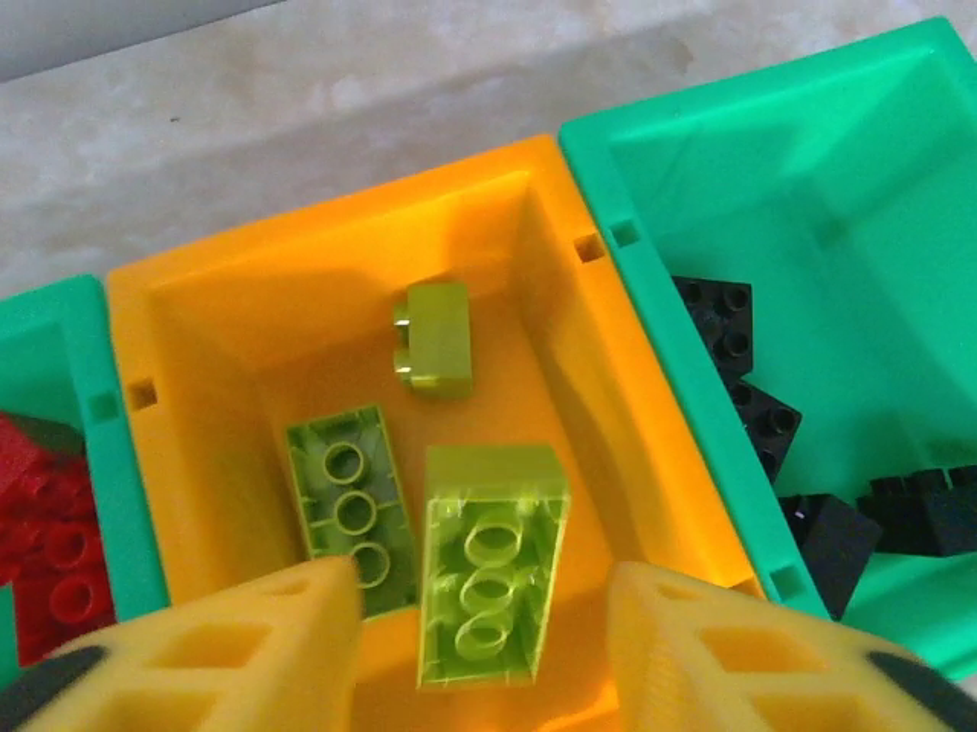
Select the object farther from the gripper's fingertips: the green container seen at [857, 199] or the lime lego seen at [489, 587].
green container
The lime lego seen at [489, 587] remains still. In the picture, must the orange-yellow container seen at [199, 307] travel down or up to get to it?
down
Would a person carrying the orange-yellow container seen at [199, 307] over to the lime lego seen at [489, 587] have to move it toward the right or the left side of the photo?
right
